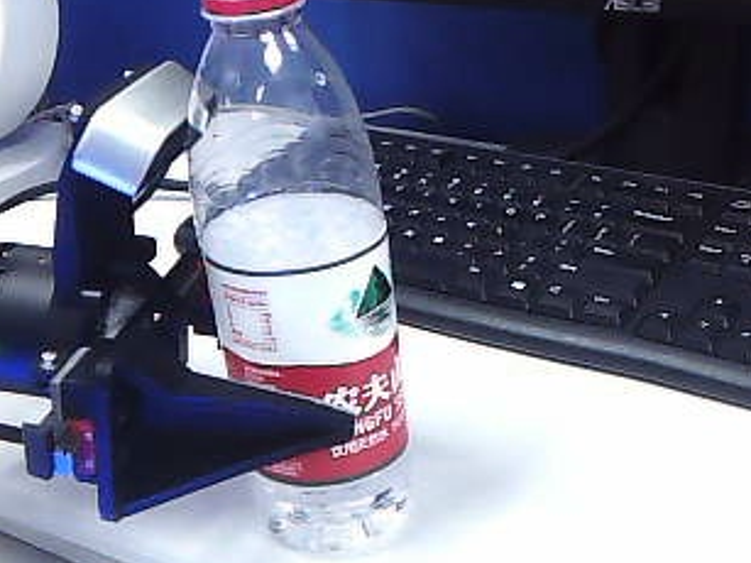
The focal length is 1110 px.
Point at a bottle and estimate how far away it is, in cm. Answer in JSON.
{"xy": [282, 179], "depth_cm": 34.0}
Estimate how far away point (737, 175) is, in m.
0.64
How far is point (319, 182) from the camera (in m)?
0.34
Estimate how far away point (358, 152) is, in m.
0.35
